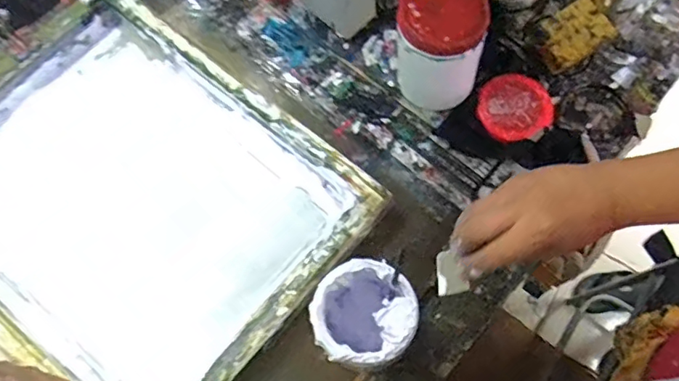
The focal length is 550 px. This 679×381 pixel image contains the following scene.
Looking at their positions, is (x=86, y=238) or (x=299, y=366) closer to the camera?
(x=299, y=366)

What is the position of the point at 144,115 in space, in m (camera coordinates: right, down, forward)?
(-0.269, -0.104, 0.799)

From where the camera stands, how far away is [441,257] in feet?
1.590

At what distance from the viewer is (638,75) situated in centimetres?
73.3

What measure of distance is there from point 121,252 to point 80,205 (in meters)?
0.094

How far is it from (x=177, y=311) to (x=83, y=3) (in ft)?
1.449

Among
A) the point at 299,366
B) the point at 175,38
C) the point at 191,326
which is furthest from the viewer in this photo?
the point at 175,38

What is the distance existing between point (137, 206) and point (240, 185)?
5.54 inches

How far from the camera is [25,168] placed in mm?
791

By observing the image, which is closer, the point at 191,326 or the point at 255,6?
the point at 191,326

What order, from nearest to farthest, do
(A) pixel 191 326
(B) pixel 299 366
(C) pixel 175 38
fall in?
(B) pixel 299 366
(A) pixel 191 326
(C) pixel 175 38

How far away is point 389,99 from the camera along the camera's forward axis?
0.751m

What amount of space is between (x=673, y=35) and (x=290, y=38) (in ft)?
1.840

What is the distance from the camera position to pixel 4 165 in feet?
2.581

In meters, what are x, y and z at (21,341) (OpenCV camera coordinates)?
(-0.350, 0.168, 0.643)

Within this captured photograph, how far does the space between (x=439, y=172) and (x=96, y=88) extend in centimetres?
49.7

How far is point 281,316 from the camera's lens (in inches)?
24.63

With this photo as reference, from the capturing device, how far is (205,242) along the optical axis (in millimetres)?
732

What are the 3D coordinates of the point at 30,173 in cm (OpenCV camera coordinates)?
(-41.6, -2.3, 78.9)

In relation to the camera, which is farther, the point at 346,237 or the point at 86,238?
the point at 86,238

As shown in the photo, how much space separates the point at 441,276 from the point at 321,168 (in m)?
0.262

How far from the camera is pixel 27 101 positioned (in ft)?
2.611

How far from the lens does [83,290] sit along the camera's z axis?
708 mm
